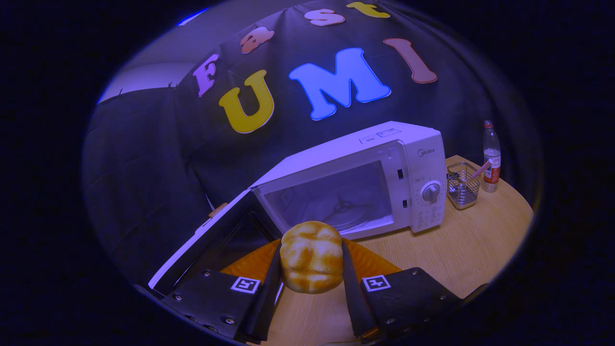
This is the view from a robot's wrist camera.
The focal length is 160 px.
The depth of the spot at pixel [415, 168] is 20.6 centimeters.
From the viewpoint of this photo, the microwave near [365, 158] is 23.4 centimeters away.
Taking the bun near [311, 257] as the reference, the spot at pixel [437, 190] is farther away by 10.3 centimeters.
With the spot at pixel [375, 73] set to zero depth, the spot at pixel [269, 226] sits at -9.7 centimeters.
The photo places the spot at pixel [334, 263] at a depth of 10.3 centimeters.
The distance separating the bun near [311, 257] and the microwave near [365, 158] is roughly 18.5 centimeters.
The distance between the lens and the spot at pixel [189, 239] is 63.3 centimeters.
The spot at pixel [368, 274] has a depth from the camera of 7.6 centimeters.
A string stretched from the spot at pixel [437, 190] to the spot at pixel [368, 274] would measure 23.3 centimeters.
